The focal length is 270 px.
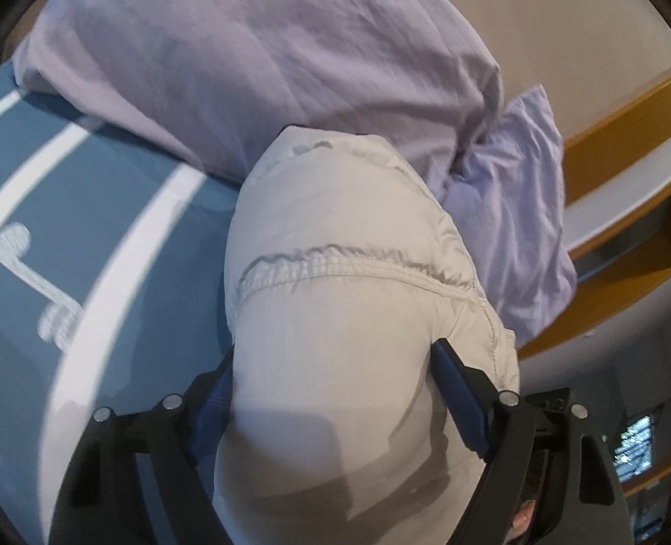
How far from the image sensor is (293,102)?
0.196 meters

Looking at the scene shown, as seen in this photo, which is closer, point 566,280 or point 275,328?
point 275,328

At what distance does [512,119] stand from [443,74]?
0.161 meters

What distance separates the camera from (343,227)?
11.1 cm

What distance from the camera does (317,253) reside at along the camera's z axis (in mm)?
107

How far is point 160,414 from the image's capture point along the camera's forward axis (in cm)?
6.3

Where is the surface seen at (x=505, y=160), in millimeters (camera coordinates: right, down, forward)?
(238, -159, 308)

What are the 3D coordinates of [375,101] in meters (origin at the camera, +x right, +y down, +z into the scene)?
(0.035, -0.156, 0.213)

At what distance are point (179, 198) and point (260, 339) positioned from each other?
0.187 m

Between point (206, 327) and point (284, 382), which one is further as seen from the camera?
point (206, 327)

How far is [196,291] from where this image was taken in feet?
0.644

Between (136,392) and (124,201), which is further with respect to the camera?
(124,201)

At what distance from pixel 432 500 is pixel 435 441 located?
1.27 inches

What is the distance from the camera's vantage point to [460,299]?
13.0 centimetres

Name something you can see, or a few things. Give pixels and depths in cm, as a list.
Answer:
- beige quilted puffer jacket (342, 323): 9.8 cm

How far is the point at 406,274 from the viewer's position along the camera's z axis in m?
0.115

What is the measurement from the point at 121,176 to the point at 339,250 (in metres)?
0.217

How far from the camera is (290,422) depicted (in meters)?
0.084
